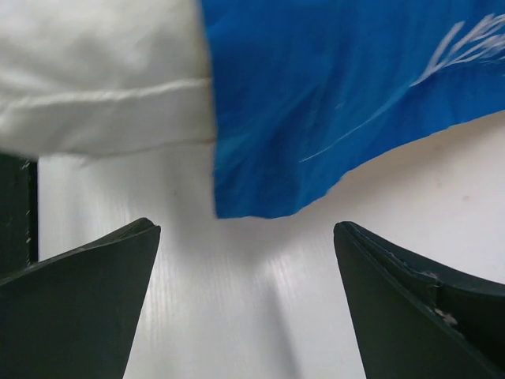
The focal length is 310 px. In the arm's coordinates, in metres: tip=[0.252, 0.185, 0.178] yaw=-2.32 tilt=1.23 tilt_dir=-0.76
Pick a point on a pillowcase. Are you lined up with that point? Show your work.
Pillowcase: pixel (331, 95)
Spot straight below the gripper: (243, 266)
Offset right in the picture ≈ 0.034 m
Offset up in the picture ≈ 0.044 m
Picture right, in the arm's axes = (cos(yaw), sin(yaw)) = (cos(-2.32), sin(-2.32)) = (-0.681, -0.732)
Picture up, in the arm's axes = (-sin(yaw), cos(yaw)) = (0.732, -0.681)
Move = offset right × picture right + offset up × picture up = 0.034 × (-0.681, -0.732) + 0.044 × (0.732, -0.681) = (0.009, -0.055) m
Target = tip + move = (0.252, 0.185) + (0.009, -0.055) = (0.261, 0.130) m
Distance to move = √(0.009² + (-0.055)²) = 0.056 m
Lined up (within 0.02 m)? 0.056 ≥ 0.02, so no
